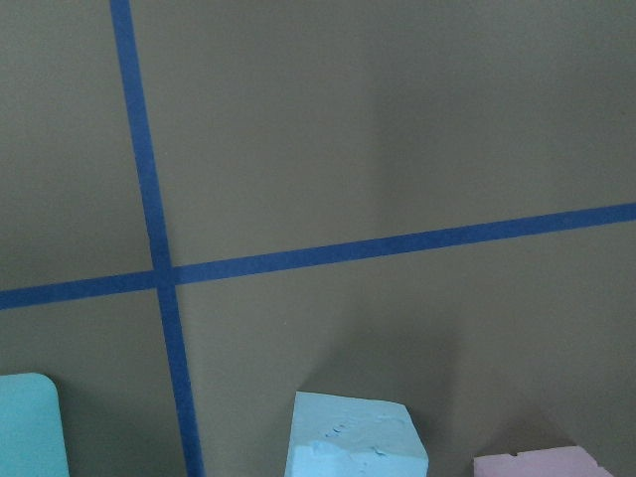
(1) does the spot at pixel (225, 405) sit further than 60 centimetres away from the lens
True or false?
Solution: False.
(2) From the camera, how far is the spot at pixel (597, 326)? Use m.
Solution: 0.264 metres.
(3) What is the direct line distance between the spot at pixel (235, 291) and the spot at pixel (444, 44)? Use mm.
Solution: 175 millimetres.
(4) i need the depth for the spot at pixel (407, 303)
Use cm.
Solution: 25.8 centimetres.
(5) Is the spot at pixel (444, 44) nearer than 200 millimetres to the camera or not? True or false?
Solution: False.
